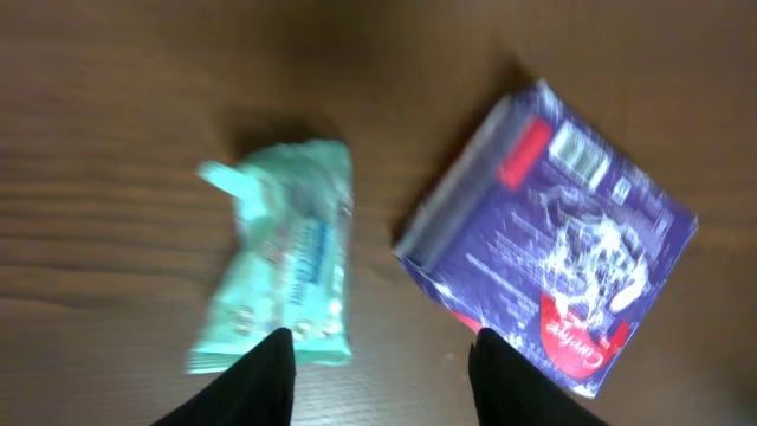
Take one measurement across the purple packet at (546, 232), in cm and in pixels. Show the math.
Physical size ≈ 13.1 cm
Endpoints: (454, 165), (649, 308)
Size in the image = √((649 − 454)² + (308 − 165)²) = 242 px
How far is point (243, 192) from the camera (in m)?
0.18
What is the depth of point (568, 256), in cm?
18.9
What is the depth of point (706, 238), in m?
0.28
